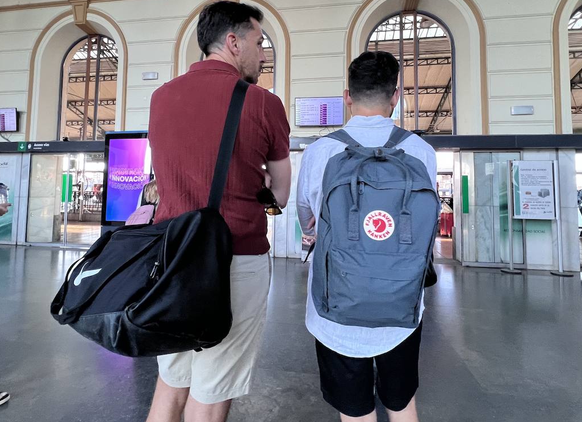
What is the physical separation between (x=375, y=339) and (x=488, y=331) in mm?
2953

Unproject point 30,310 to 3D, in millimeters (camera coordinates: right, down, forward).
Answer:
(-2857, 1080, 3946)

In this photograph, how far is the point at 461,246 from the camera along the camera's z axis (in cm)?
755

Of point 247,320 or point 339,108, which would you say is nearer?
point 247,320

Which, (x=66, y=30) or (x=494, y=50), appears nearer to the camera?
(x=494, y=50)

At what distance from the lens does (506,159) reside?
7.33 m

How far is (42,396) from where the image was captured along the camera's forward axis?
2.34 metres

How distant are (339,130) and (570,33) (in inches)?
553

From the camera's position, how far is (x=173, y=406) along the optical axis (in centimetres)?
124

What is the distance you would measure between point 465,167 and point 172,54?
7.37 m

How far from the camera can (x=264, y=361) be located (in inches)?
112

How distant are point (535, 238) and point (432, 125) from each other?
15663 millimetres

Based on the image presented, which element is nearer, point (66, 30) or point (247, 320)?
point (247, 320)

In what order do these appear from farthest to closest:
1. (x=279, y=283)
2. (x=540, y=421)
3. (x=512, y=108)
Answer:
1. (x=512, y=108)
2. (x=279, y=283)
3. (x=540, y=421)

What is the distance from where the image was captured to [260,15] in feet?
4.04

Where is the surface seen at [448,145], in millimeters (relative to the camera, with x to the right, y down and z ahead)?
(3298, -1382, 7149)

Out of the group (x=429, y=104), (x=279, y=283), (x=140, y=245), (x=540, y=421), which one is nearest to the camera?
(x=140, y=245)

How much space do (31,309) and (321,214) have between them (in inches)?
166

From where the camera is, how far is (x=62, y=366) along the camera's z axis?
2.74 meters

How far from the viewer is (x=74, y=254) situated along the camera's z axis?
8136 mm

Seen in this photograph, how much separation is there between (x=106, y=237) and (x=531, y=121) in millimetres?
8340

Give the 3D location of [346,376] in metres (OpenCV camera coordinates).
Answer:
(0.19, 0.57, 1.24)

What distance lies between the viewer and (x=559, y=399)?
2.35 meters
